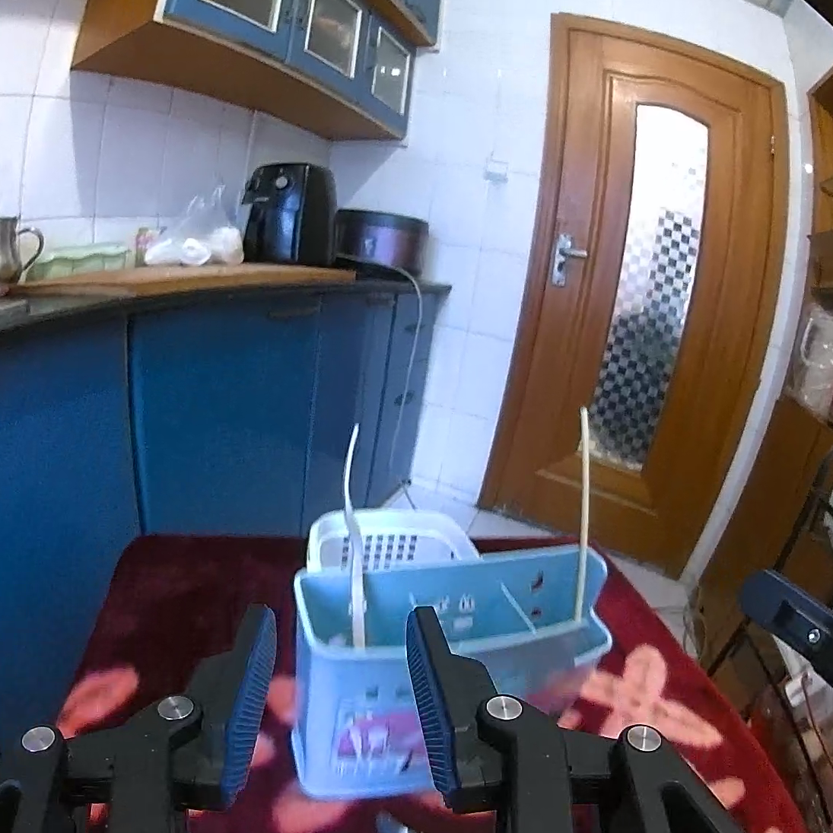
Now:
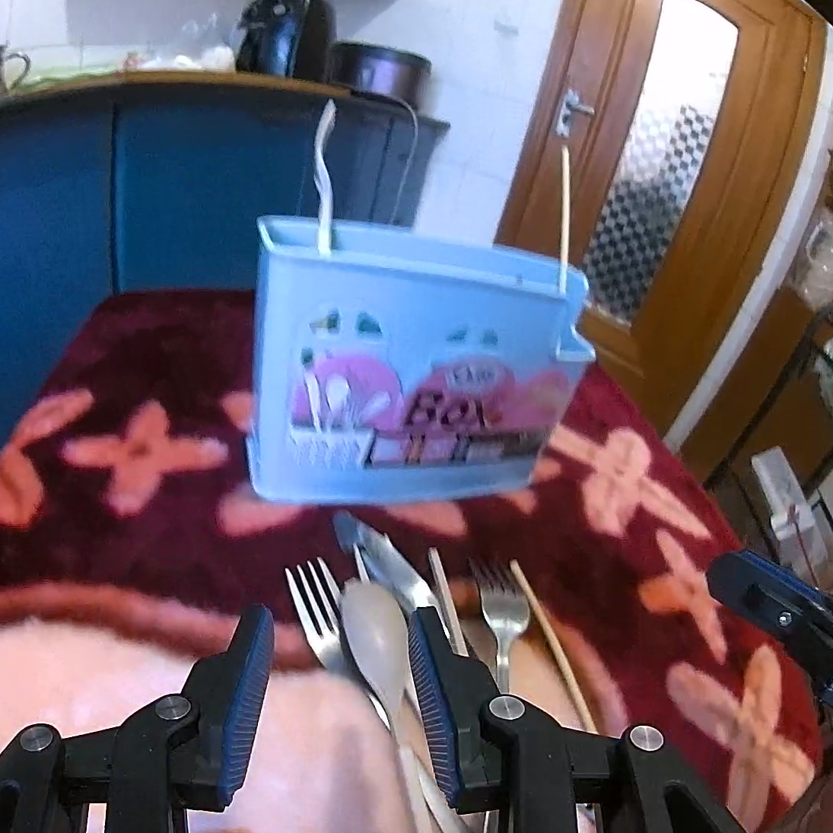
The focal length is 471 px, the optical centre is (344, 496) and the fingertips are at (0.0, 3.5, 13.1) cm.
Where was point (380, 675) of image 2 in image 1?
out of view
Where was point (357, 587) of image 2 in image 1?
out of view
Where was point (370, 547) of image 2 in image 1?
out of view
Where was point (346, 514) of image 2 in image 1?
[387, 815]
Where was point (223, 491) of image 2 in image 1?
[274, 791]
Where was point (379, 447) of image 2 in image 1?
[415, 760]
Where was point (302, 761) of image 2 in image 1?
out of view
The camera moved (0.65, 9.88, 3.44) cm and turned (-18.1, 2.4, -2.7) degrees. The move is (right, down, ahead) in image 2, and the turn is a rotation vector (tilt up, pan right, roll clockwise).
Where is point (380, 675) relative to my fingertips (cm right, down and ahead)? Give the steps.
Same point in image 1: out of view, so can't triangulate
Depth ≈ 18.7 cm
Right of the camera ≈ 1.5 cm
Down from the camera ≈ 7.5 cm
Offset = (right, down, depth) - fingertips = (1.5, 7.5, 18.7) - (0.0, 3.5, 13.1) = (1.5, 4.0, 5.6) cm
If I closed now, would that point be between the fingertips? no
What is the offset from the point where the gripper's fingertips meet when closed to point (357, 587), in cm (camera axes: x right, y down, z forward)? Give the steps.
Same point in image 1: out of view, so can't triangulate
Depth ≈ 21.5 cm
Right of the camera = (x - centre x) × depth / focal length = (357 - 344) × 21.5 / 471 = 0.6 cm
Down from the camera = (y - centre y) × depth / focal length = (587 - 496) × 21.5 / 471 = 4.2 cm
Offset = (right, down, depth) - fingertips = (0.6, 4.2, 21.5) - (0.0, 3.5, 13.1) = (0.6, 0.7, 8.4) cm
If I closed now, would that point be between the fingertips? no
